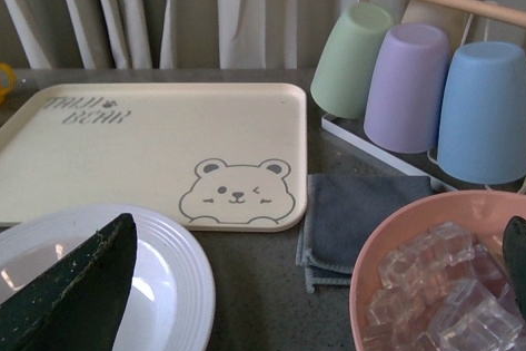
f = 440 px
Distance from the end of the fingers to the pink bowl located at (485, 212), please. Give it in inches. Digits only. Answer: 9.7
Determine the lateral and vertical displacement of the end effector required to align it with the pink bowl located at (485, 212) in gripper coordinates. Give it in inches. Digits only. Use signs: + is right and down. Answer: 5.1, 5.2
